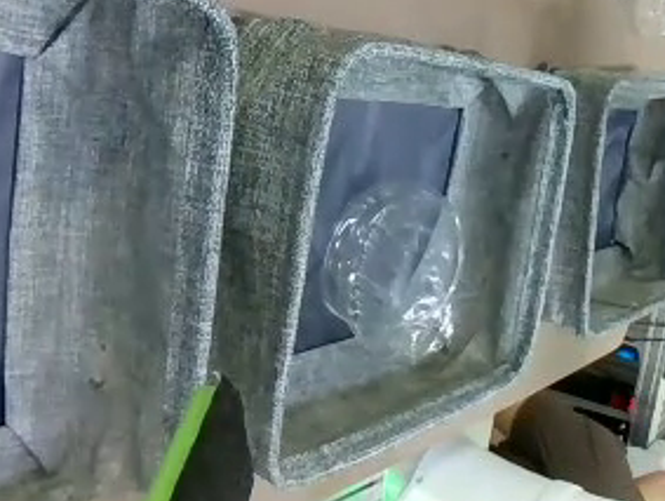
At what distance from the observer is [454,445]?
975 mm

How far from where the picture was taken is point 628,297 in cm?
82.1

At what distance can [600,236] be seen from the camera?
2.807ft

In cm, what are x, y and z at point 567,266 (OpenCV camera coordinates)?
(18.8, 1.5, 66.9)

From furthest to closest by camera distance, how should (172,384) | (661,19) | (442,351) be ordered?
(661,19) > (442,351) > (172,384)

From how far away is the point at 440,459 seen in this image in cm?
95.6

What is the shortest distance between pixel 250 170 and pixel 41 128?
0.313ft

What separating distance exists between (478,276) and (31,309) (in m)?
0.357

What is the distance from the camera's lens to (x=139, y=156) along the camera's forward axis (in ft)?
1.112

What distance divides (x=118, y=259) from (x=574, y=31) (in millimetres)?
511

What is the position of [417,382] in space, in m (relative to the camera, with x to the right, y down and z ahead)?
(0.057, 0.090, 0.578)

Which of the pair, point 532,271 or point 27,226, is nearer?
point 27,226

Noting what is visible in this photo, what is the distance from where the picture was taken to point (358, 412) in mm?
521

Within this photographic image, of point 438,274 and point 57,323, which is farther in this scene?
point 438,274

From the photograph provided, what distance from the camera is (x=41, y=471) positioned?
0.368m

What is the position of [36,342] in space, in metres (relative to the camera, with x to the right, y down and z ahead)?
(-0.130, 0.041, 0.359)

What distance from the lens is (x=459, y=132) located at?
0.589 m

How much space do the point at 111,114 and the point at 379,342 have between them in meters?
0.261

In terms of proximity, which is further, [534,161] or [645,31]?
[645,31]

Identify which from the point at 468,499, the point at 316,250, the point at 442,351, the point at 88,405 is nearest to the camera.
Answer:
the point at 88,405

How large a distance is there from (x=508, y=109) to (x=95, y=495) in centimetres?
38.8

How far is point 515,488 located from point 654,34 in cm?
51.7

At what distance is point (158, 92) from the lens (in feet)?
1.061
